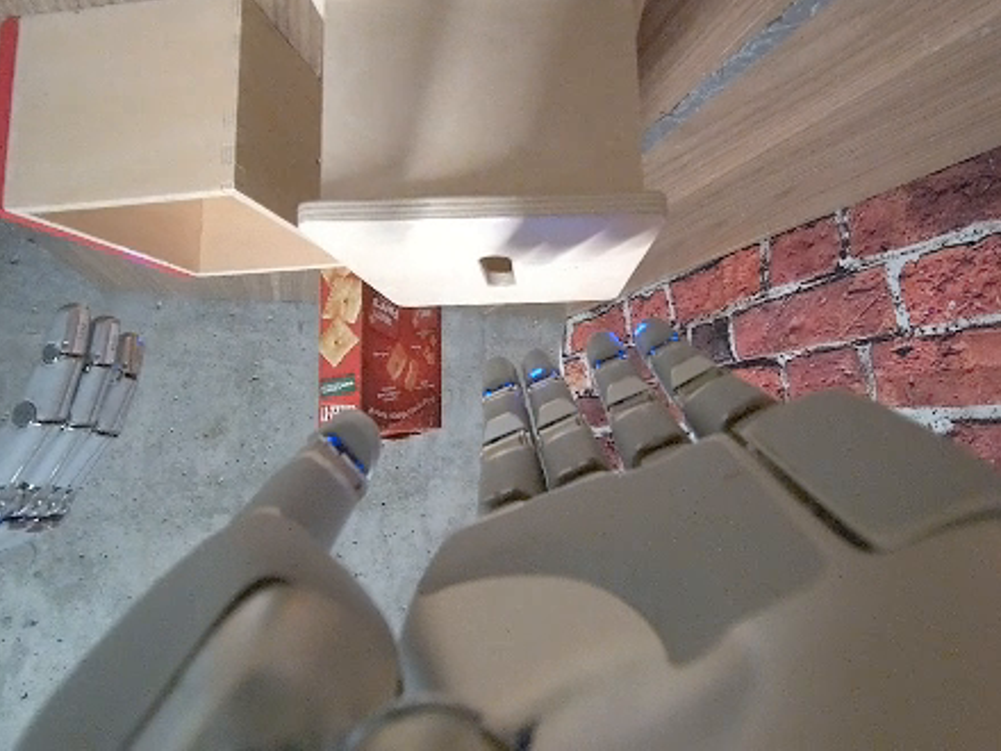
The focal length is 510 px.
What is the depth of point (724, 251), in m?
0.626
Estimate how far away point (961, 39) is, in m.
0.278
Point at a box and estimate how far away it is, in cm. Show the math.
Position in the image: (381, 344)
Edges: (319, 353), (440, 353)
Apparent size = 440 - 319 = 121 px
True size ≈ 12.4 cm
Depth = focal length · true size / apparent size = 510 · 12.4 / 121 = 52.3 cm
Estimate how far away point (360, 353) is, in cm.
48.5
